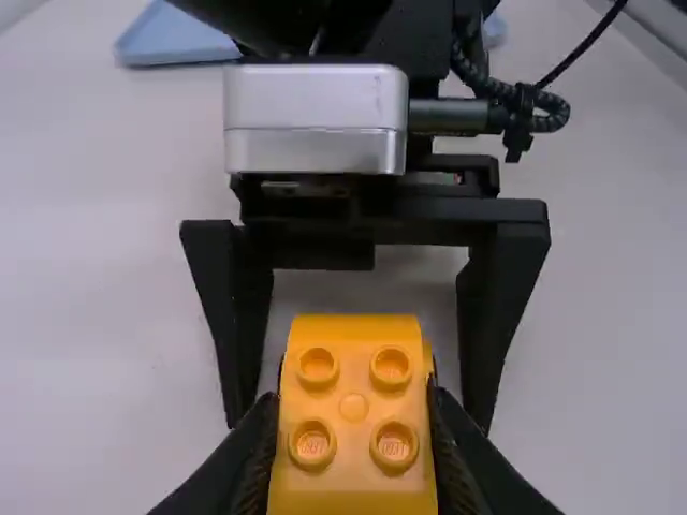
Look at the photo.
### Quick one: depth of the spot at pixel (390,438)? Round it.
Approximately 3 inches

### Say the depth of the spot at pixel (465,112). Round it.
Approximately 5 inches

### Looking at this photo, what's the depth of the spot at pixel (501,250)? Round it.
Approximately 6 inches

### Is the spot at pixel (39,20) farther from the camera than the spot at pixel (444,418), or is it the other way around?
The spot at pixel (39,20)

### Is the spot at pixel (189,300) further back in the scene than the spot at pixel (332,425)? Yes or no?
Yes

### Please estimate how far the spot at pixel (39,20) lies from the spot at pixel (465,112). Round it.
Approximately 24 inches

